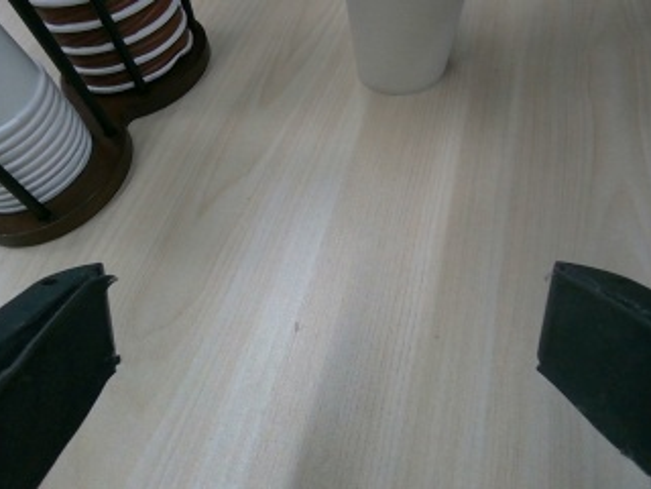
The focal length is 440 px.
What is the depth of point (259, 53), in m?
0.304
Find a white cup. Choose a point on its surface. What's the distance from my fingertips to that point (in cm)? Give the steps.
Where the fingertips would meet: pixel (328, 274), depth ≈ 11.4 cm
White cup: pixel (399, 45), depth ≈ 23.1 cm
Ahead = object depth − fingertip depth = 23.1 − 11.4 = 11.7 cm
Right of the fingertips ≈ 4.8 cm
Down from the fingertips ≈ -11.2 cm
Straight-line distance = √(ahead² + right² + down²) = √(11.7² + 4.8² + (-11.2)²) = 16.9 cm
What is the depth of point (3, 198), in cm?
23.0
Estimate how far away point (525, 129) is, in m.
0.231
